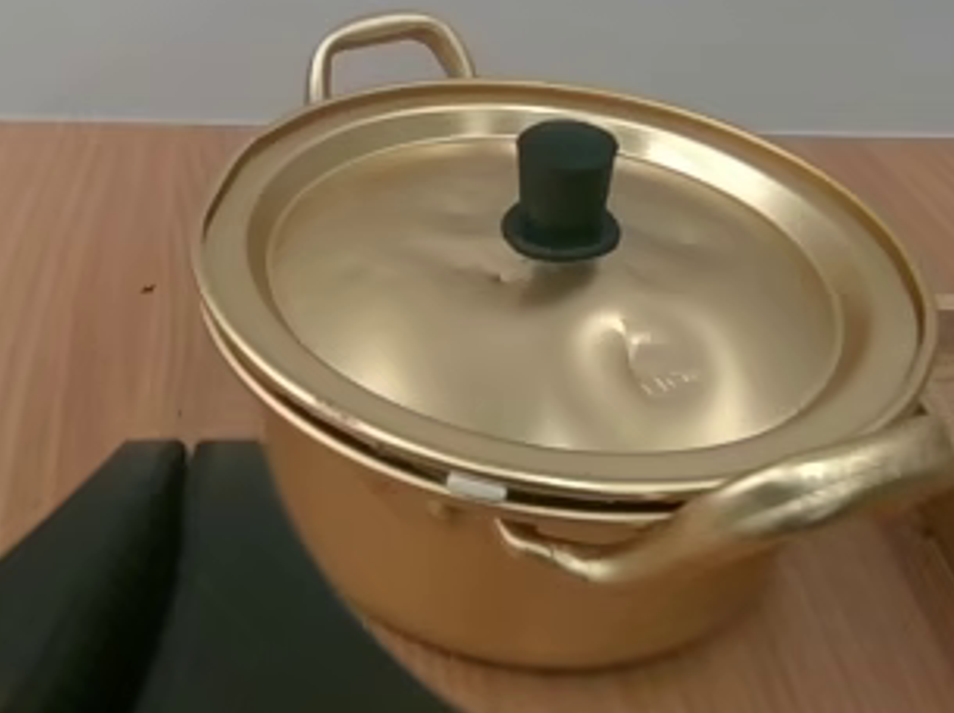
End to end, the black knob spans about 1.3 inches.
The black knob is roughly 0.8 inches across.
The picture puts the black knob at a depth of 10.7 inches.
